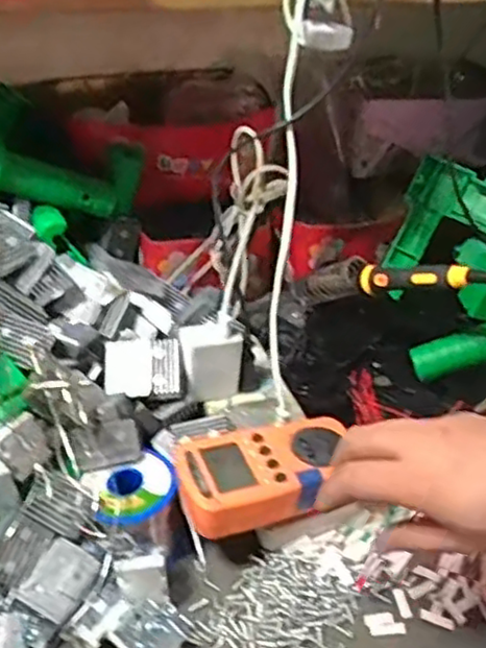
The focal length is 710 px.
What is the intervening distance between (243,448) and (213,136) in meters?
0.355

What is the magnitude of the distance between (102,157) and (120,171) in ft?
0.143

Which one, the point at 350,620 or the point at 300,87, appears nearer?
the point at 350,620

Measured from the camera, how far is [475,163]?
2.895ft

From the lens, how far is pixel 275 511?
46.4 centimetres

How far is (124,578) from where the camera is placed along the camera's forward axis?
1.446 ft

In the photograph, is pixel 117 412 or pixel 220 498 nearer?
pixel 220 498

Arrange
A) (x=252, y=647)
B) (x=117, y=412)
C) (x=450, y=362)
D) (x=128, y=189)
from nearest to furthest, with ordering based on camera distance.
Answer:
(x=252, y=647) < (x=117, y=412) < (x=450, y=362) < (x=128, y=189)

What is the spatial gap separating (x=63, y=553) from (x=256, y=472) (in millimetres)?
134

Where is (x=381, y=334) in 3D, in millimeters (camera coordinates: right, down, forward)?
(141, 11, 719)

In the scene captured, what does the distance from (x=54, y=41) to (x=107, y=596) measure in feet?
2.062

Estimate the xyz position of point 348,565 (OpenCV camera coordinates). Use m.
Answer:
(0.074, 0.169, 0.482)

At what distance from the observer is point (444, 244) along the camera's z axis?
0.759 metres

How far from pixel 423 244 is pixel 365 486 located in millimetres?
461

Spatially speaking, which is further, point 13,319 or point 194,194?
point 194,194

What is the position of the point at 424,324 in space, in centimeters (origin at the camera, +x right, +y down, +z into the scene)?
(18.9, 0.1, 73.1)

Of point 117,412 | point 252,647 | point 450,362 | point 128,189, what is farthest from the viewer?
point 128,189

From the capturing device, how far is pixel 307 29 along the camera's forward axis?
0.546m

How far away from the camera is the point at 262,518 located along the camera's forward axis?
46.0cm

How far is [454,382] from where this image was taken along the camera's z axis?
631 mm

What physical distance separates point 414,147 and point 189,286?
0.334 meters

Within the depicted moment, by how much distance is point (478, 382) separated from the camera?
0.628 metres

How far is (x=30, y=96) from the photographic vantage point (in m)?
0.760
